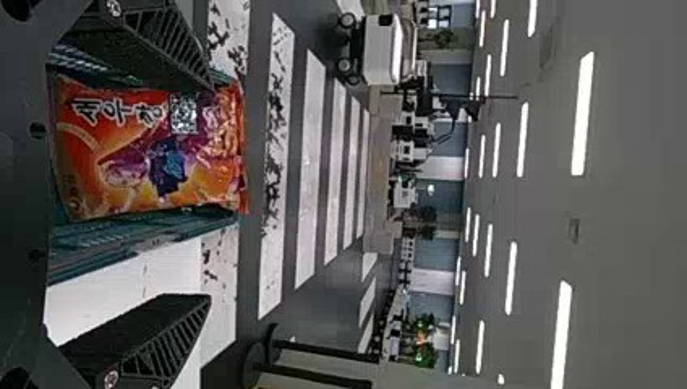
Tell me the distance from the viewpoint to pixel [485, 132].
a) 699 cm b) 987 cm
b
Please compare pixel [337, 51] and pixel [290, 211] and say which is nearer to the camera.
a) pixel [337, 51] b) pixel [290, 211]
b
Of pixel [222, 242] and pixel [298, 177], which is a longer way from the camera?
a) pixel [222, 242] b) pixel [298, 177]
b
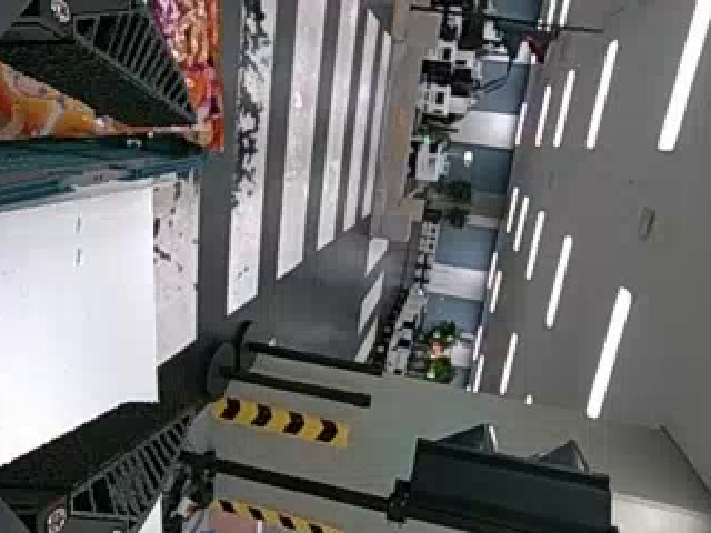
Tell me the distance from the viewpoint to pixel [472, 434].
a) 319 cm b) 202 cm c) 793 cm d) 503 cm
b
Please compare pixel [678, 440] and pixel [36, 85] and say which is nearer to the camera.
a) pixel [678, 440] b) pixel [36, 85]
b
Of pixel [334, 394] and pixel [32, 367], which is a longer way from the camera?
a) pixel [32, 367] b) pixel [334, 394]
b
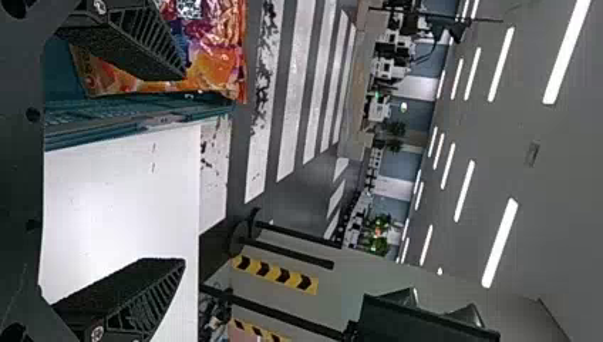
Tell me the distance from the viewpoint to pixel [573, 305].
a) 446 cm b) 852 cm c) 122 cm d) 233 cm
d
Please compare pixel [211, 224] and pixel [481, 257] and say which is nearer to the camera.
a) pixel [211, 224] b) pixel [481, 257]
a
Of pixel [290, 285] and pixel [295, 50], which is a longer way from the camera?
a) pixel [295, 50] b) pixel [290, 285]
a
